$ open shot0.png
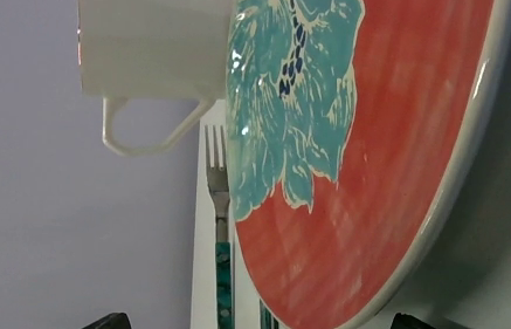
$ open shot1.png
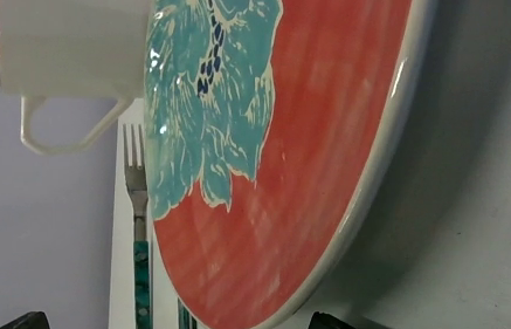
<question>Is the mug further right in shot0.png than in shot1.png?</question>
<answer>Yes.</answer>
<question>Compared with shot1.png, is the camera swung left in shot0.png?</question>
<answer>Yes.</answer>
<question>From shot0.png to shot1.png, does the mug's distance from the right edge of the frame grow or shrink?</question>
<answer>Grow.</answer>
